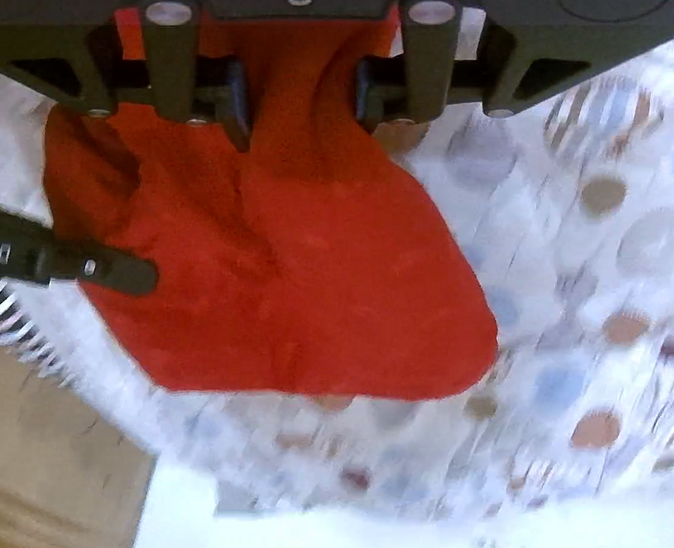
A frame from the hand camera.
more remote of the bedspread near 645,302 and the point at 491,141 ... the bedspread near 645,302
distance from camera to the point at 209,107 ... 10.3 centimetres
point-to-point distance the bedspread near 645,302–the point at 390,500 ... 39.7 centimetres
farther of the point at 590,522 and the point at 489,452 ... the point at 590,522
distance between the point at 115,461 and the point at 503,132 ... 139.3 centimetres
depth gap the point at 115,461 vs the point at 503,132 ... 92.7 centimetres
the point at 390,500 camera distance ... 53.9 centimetres
